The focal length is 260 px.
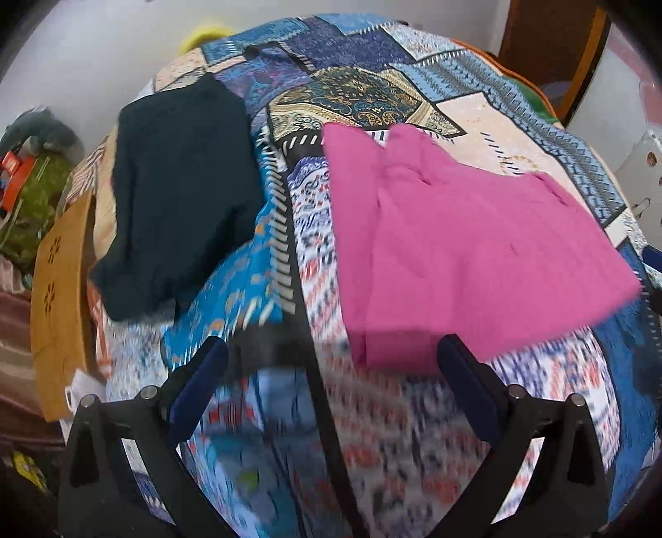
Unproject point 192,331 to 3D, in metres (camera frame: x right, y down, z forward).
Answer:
(-0.125, 0.058, 0.199)

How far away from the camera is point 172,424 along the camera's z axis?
53 mm

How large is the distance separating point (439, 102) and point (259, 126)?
0.26 metres

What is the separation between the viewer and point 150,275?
21.8cm

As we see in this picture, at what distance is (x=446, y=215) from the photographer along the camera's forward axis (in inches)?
5.49

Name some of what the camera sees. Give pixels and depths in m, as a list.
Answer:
- pink pants (466, 248): 0.128 m

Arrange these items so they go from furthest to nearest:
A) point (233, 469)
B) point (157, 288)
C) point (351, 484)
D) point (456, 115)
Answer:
point (456, 115), point (157, 288), point (233, 469), point (351, 484)

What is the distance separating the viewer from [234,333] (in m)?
0.14

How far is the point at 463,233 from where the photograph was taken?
133mm

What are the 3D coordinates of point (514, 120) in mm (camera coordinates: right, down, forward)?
(264, -212, 251)

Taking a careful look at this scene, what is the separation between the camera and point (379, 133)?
23.3cm

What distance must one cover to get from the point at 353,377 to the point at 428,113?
34.1 centimetres

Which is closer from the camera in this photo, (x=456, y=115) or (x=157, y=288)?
(x=157, y=288)

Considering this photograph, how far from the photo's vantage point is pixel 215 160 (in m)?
0.23

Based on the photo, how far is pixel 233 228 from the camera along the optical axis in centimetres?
20.4

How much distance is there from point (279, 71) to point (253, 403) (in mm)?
528

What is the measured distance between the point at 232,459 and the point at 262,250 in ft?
0.45

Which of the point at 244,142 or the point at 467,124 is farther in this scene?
the point at 467,124
